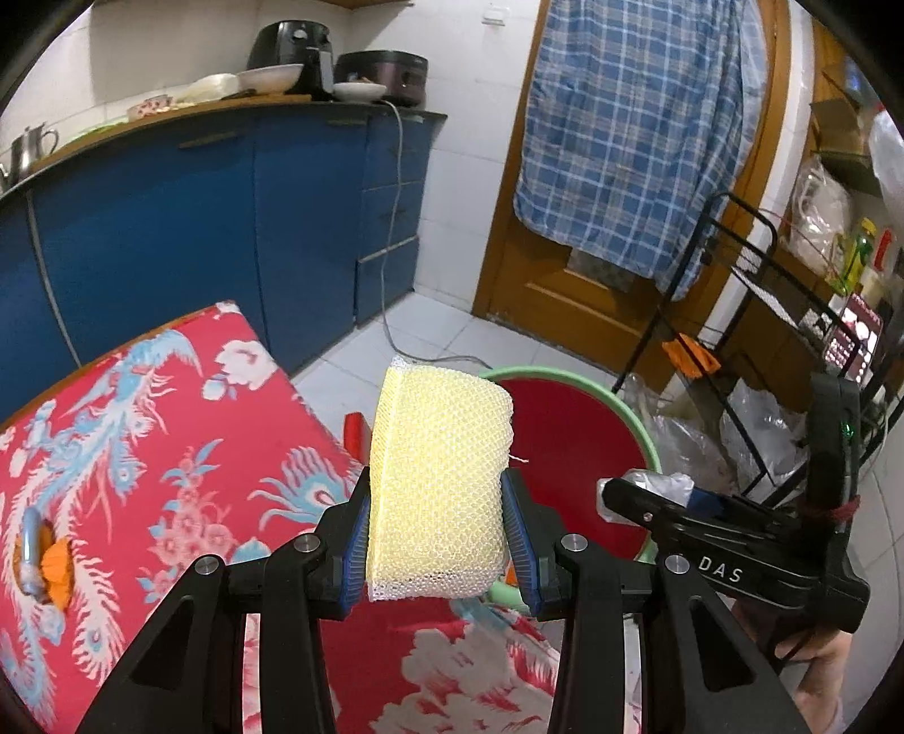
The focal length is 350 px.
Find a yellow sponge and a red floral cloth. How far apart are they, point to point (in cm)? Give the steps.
Yellow sponge: at (440, 444), depth ≈ 11.5 cm
Red floral cloth: at (183, 449), depth ≈ 20.1 cm
Difference across the image ≈ 19.2 cm
Depth difference = 20.1 - 11.5 = 8.6 cm
Distance = sqrt(difference across the image^2 + depth difference^2) = sqrt(19.2^2 + 8.6^2) = 21.0 cm
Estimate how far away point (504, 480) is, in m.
0.112
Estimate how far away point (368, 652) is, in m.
0.138
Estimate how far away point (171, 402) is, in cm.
22.7
